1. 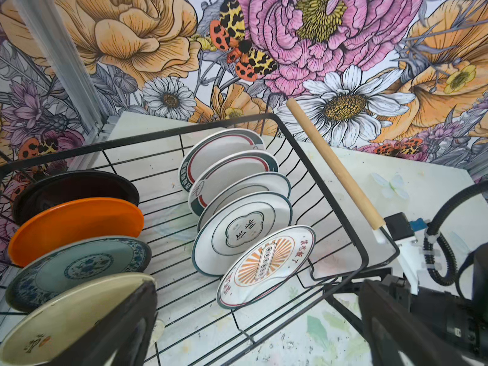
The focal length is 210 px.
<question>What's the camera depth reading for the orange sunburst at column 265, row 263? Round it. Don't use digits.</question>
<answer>thirty-one centimetres</answer>
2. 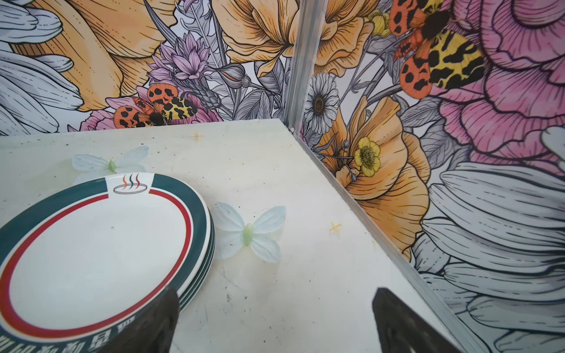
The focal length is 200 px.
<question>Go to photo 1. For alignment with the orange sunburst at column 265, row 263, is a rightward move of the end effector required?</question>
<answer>yep</answer>
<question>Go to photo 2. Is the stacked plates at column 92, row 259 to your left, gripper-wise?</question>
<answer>yep</answer>
